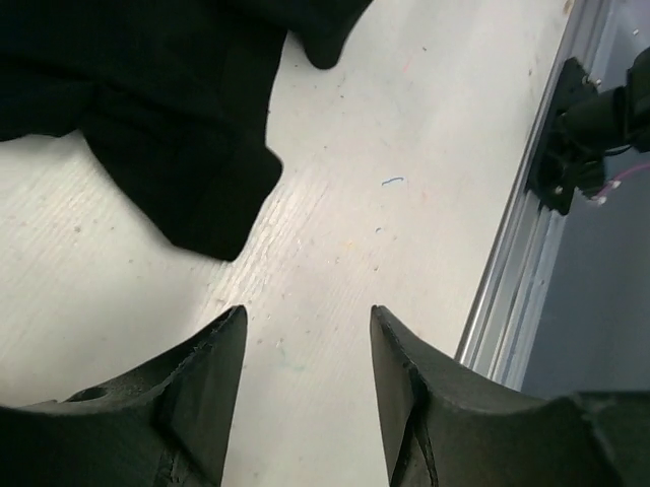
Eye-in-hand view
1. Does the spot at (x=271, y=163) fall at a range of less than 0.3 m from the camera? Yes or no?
yes
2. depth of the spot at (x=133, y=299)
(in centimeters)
The camera is 21.9 cm from the spot at (x=133, y=299).
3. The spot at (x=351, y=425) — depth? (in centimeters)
Maybe 28.7 cm.
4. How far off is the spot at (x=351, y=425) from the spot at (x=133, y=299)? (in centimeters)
About 17.4 cm, straight-line.
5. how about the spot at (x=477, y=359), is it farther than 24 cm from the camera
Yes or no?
yes
